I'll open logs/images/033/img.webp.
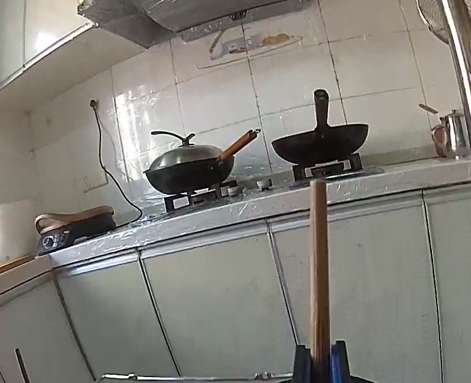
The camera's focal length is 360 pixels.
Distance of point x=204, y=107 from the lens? Estimated at 154 cm.
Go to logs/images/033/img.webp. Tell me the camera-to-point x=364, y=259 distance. Looks like 85 cm.
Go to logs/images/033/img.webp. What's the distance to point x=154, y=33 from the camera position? About 153 cm.
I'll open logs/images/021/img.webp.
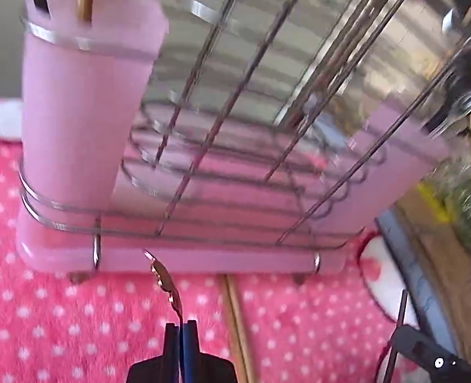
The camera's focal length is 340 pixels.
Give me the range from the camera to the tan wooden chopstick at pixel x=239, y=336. I'd say 23 cm.
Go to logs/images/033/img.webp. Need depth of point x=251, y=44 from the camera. About 146 cm from the camera.
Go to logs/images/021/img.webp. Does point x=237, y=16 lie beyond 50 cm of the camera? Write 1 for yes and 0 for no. 1
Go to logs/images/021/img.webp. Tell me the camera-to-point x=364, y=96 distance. I'd say 52 cm.
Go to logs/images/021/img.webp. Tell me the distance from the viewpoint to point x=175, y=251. Estimated at 21 cm.
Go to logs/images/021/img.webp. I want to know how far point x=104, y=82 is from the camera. About 12 cm from the camera.
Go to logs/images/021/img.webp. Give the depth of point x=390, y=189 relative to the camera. Looks like 23 cm.
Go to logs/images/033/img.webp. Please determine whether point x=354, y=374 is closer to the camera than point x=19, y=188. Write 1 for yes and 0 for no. 1
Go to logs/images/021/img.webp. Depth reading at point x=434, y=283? 39 cm or so.
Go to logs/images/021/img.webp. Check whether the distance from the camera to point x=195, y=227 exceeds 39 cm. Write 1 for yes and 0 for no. 0
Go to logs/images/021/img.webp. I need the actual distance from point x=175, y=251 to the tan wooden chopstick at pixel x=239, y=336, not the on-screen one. I get 8 cm.
